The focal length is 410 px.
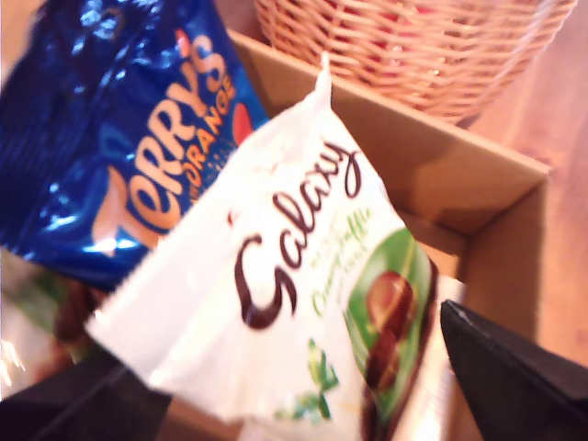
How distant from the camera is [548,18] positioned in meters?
0.197

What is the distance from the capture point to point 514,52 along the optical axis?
0.675 ft

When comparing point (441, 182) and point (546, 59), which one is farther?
point (546, 59)

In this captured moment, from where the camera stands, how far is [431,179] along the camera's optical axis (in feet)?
0.681

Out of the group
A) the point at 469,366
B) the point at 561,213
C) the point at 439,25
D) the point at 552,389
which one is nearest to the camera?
the point at 552,389

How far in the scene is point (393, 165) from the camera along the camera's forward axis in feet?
0.694

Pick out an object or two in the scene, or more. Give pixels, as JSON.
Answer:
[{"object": "white Galaxy bag", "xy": [294, 285]}]

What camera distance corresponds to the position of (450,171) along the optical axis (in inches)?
7.85

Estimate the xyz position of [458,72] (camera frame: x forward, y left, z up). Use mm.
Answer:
(209, -79, 77)

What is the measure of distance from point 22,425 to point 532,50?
254mm

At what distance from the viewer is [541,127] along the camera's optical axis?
0.980 ft

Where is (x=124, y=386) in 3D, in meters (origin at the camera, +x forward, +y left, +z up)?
(0.092, 0.039, -0.035)

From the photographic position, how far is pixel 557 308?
0.762ft

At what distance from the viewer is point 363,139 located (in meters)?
0.206

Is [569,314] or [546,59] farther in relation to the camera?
[546,59]

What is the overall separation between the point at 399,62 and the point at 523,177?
80 mm

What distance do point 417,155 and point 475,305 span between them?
0.244 ft

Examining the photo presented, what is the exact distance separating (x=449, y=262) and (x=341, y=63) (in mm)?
119
